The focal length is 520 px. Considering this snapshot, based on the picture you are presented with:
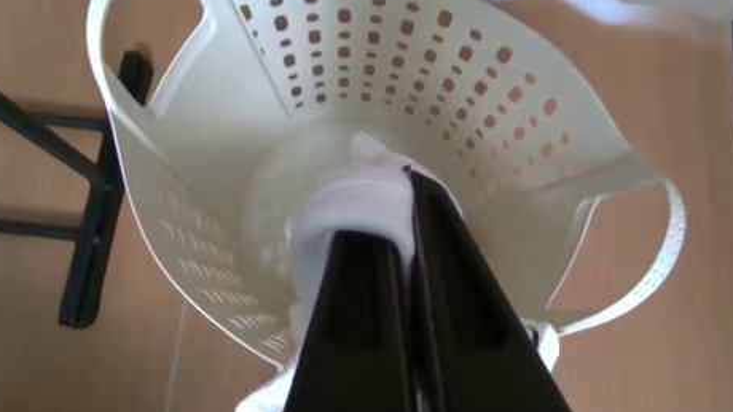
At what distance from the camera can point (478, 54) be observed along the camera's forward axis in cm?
53.9

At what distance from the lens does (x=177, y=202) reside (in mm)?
504

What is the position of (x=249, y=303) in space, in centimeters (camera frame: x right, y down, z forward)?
(-12.5, 10.4, 55.0)

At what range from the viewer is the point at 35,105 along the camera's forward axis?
0.759m

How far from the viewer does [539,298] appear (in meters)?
0.431

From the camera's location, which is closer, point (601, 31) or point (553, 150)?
point (553, 150)

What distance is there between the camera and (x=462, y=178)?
2.261 feet

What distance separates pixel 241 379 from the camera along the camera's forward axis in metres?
0.685

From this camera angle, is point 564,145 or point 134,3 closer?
point 564,145

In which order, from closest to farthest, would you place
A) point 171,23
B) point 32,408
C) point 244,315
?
point 244,315 → point 32,408 → point 171,23

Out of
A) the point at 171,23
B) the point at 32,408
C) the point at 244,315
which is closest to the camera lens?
the point at 244,315

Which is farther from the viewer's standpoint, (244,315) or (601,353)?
(601,353)

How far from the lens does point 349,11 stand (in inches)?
21.94

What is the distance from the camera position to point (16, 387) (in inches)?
26.02

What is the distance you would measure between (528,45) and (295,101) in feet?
1.039

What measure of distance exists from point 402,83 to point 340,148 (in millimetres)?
136

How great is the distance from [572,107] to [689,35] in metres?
0.579

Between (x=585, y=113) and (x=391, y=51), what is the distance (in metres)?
0.235

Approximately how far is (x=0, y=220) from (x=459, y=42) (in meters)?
0.656

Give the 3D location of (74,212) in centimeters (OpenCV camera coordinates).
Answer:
(-41.5, 0.9, 72.3)

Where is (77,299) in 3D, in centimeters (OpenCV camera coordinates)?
(-38.1, 12.4, 67.1)

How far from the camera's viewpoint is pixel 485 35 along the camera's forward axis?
0.515m

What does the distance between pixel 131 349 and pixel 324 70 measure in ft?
1.474
